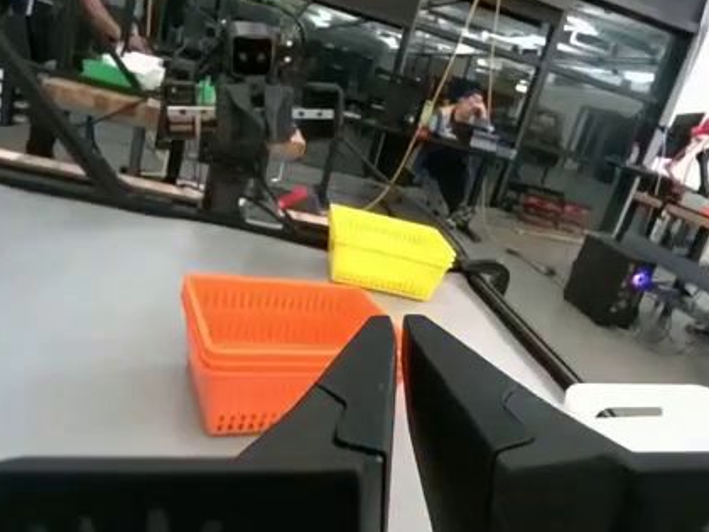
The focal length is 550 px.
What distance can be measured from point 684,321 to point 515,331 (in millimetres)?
3506

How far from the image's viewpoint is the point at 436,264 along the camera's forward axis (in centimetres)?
69.4

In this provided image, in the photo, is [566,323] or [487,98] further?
[487,98]

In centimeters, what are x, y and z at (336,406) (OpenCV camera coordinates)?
(-0.2, 1.8, 7.0)

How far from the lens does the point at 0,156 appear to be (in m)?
0.743

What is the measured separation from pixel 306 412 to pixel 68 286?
49.2 cm

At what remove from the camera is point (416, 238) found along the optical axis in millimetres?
792

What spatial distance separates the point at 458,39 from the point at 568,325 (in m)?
2.567

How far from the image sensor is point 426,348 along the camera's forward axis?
0.091 m

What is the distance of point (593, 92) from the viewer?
4.807m

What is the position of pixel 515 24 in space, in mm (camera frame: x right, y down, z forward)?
(1363, -2041, 4581)

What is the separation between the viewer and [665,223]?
370.4 cm

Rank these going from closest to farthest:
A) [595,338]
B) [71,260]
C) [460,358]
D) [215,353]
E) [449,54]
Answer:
[460,358], [215,353], [71,260], [595,338], [449,54]

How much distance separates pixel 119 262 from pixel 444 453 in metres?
0.548

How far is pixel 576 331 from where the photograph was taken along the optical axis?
10.718ft

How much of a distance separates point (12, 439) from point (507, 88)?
4944mm

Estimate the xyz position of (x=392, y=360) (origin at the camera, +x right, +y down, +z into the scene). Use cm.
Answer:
(0.6, 1.5, 8.6)

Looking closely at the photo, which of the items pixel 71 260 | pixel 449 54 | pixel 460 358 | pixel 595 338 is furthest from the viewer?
pixel 449 54

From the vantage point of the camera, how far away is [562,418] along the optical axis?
0.068 meters

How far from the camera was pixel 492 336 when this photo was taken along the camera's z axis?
0.641 meters

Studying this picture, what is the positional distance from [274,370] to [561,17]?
5.135 meters

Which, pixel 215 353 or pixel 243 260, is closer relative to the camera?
pixel 215 353

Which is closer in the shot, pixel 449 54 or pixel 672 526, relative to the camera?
pixel 672 526
